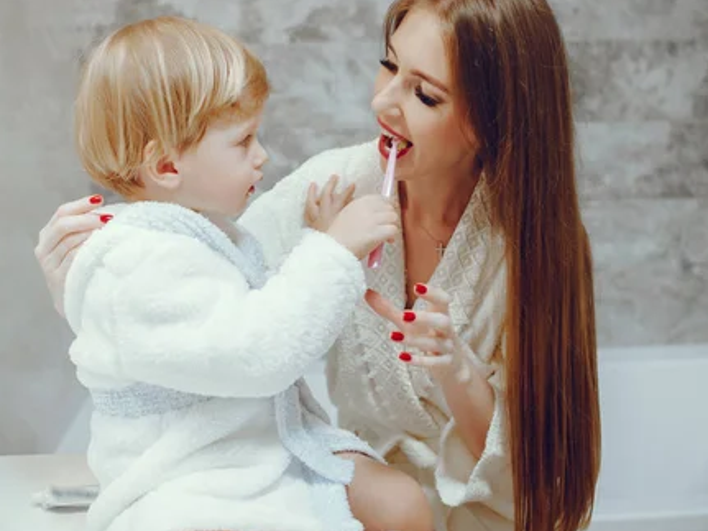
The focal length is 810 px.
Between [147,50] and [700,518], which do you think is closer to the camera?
[147,50]

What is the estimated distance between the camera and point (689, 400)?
2.06 m

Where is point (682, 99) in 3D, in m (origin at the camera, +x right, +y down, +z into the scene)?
(0.81, -0.41, 1.98)

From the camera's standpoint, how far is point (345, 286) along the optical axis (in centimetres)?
78

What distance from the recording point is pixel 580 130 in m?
1.97

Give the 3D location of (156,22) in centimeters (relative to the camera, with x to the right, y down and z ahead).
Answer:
(-20, -25, 82)

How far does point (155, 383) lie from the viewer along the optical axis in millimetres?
767

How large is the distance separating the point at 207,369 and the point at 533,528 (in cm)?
60

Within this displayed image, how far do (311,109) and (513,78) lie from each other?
38.4 inches

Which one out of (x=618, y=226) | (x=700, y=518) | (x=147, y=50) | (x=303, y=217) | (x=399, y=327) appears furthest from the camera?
(x=618, y=226)

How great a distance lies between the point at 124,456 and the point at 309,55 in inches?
50.3

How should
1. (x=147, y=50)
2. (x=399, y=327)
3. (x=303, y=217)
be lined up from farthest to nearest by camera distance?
(x=303, y=217), (x=399, y=327), (x=147, y=50)

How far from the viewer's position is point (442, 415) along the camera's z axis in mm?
1215

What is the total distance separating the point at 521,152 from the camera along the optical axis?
1014mm

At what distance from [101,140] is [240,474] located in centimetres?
36

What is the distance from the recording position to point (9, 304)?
4.30 ft

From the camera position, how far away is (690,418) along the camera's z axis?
2047 millimetres

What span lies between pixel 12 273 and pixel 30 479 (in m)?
0.44

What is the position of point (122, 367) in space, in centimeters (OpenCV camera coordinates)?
(-22, 10, 76)

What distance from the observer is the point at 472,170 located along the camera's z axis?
1185 mm

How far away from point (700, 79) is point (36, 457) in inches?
67.4

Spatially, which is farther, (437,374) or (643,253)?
(643,253)

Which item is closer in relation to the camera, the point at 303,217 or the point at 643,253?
the point at 303,217
